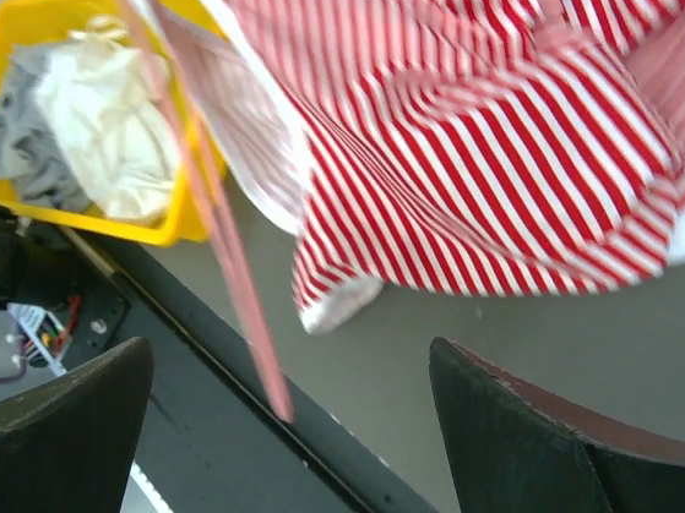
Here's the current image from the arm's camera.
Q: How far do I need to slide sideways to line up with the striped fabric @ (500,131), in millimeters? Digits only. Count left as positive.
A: -105
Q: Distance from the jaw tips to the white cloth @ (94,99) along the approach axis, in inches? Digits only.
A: 14.0
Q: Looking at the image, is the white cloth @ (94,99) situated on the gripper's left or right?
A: left
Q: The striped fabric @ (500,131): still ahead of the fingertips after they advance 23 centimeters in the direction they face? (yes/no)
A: no
